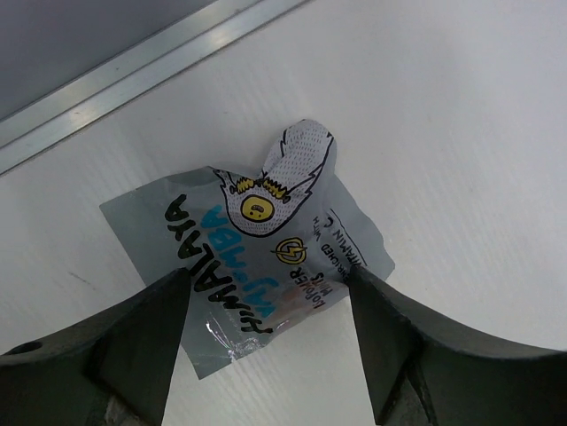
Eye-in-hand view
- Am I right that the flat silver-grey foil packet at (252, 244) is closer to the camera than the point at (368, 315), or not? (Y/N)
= N
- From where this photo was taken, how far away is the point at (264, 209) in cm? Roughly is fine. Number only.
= 14
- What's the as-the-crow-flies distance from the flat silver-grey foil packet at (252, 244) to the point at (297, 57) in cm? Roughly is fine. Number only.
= 8
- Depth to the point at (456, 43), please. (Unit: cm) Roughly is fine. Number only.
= 15
